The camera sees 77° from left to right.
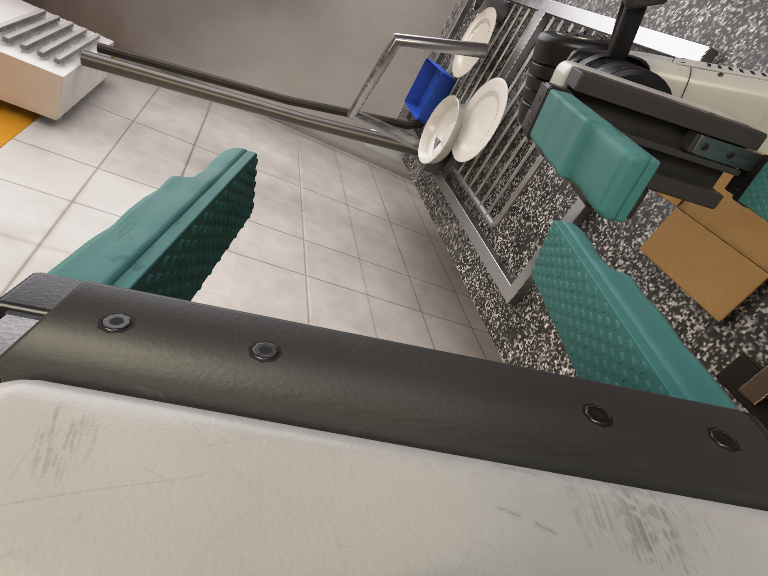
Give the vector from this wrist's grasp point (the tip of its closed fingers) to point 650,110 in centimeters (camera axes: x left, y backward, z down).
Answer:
(-13.5, -7.4, -6.7)

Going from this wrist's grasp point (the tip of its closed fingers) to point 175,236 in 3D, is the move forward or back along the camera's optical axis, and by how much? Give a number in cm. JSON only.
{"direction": "back", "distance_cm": 7.2}

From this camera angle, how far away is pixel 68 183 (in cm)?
121.5

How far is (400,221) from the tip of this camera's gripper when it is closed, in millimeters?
1932

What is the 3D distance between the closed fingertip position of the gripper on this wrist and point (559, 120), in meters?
0.10

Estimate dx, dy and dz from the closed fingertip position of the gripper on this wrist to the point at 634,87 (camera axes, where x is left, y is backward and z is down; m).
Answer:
(-0.129, -0.079, -0.082)

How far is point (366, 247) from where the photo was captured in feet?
5.71

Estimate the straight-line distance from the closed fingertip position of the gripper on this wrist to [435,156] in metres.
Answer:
1.28

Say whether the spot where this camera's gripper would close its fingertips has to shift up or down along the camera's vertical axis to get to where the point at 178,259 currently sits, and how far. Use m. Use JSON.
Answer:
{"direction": "down", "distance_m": 0.021}

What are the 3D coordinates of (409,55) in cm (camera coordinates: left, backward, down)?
(-11.9, -226.2, -108.4)

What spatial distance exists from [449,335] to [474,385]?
1478mm

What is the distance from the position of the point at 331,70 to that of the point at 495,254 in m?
1.55

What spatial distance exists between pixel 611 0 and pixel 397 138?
2.059ft

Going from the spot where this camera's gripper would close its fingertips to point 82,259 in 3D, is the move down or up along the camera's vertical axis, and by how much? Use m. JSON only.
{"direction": "down", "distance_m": 0.022}

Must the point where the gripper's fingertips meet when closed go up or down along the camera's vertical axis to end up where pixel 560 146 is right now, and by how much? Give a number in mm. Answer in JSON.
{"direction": "up", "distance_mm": 35}

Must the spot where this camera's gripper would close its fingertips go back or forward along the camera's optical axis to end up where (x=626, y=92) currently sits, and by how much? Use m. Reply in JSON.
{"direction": "forward", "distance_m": 0.069}

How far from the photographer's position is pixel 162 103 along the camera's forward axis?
187.0cm

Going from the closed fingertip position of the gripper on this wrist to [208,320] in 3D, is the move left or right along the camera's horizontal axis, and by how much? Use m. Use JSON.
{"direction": "left", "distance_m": 0.033}

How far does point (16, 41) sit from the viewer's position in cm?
134.7

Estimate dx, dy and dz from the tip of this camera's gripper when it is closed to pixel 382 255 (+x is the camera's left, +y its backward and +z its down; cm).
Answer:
(1.2, -156.7, -9.0)
